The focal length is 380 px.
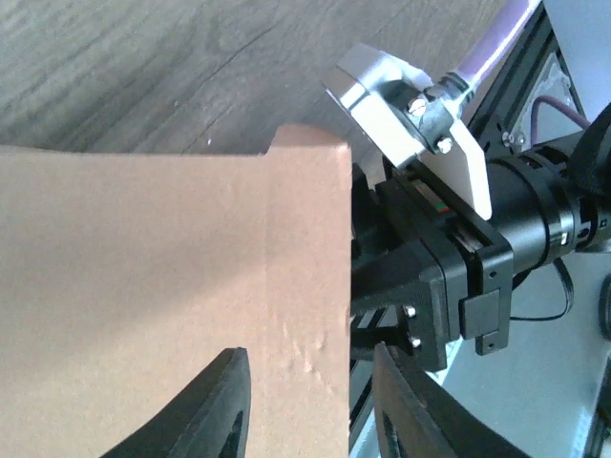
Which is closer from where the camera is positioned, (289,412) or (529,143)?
(289,412)

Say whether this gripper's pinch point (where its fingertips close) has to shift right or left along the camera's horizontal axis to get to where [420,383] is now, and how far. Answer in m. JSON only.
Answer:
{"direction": "right", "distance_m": 0.021}

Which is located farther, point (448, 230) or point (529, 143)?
point (529, 143)

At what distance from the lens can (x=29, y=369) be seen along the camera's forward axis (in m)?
0.131

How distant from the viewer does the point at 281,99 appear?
0.848 ft

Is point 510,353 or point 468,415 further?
point 510,353

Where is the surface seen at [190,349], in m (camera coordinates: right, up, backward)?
(-0.042, -0.041, -0.130)

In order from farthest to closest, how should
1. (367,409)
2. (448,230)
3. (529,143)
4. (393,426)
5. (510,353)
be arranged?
(529,143), (510,353), (367,409), (448,230), (393,426)

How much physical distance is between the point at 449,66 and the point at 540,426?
1.472 ft

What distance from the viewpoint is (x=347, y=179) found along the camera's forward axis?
0.428ft

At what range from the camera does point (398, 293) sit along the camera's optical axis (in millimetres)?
142

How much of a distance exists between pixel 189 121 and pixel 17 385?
154 millimetres

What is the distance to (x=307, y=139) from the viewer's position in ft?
0.442

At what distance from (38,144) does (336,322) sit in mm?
167

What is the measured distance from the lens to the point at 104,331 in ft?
0.429

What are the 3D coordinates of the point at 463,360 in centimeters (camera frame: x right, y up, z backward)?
(15.5, -12.9, -37.3)

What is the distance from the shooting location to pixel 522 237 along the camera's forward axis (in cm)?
16.4

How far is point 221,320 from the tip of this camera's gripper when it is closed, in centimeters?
4.7

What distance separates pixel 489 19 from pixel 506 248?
393 millimetres

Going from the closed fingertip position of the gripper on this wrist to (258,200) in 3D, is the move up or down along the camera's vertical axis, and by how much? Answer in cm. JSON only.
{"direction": "up", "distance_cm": 4.6}

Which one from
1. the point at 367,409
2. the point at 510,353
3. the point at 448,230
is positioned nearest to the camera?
the point at 448,230

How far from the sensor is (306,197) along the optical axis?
0.428 feet

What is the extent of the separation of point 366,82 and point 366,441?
27.7 cm

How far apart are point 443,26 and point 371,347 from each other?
339mm

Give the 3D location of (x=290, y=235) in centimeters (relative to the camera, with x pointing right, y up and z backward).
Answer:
(-0.6, -0.1, -13.0)

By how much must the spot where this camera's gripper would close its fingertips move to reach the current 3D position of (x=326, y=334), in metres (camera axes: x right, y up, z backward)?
(0.006, -0.001, -0.035)

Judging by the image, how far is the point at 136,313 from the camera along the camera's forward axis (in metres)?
0.130
